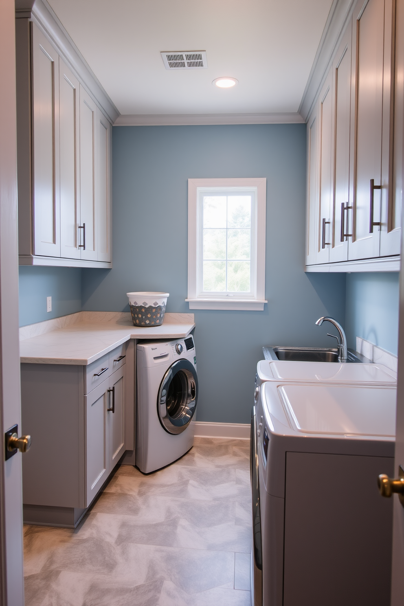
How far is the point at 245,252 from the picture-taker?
3268mm

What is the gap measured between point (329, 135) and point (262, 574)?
197 centimetres

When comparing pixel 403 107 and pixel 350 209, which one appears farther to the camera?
pixel 350 209

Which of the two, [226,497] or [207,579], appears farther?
[226,497]

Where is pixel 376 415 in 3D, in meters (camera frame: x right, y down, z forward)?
(0.53, 0.34, 1.23)

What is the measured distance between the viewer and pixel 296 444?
3.53 feet

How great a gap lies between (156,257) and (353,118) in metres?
1.94

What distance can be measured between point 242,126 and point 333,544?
286 cm

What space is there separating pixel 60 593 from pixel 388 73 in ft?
7.24

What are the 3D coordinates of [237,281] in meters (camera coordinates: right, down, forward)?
(0.28, -0.17, 3.28)

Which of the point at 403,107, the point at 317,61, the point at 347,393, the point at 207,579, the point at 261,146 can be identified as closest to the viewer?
the point at 403,107

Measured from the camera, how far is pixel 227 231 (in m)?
3.27

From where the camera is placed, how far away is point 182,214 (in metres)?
3.21

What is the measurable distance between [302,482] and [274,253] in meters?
2.27

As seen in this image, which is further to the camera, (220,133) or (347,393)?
(220,133)

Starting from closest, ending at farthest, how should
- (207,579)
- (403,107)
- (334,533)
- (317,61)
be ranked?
(403,107)
(334,533)
(207,579)
(317,61)

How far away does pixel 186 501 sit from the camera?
2330mm

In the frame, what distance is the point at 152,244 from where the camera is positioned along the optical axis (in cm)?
325

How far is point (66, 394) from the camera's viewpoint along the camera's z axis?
198 cm

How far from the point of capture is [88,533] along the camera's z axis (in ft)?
6.70

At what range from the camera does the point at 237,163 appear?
3141 millimetres

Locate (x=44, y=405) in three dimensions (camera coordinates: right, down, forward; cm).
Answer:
(-77, 50, 199)

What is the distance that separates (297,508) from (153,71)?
243 centimetres
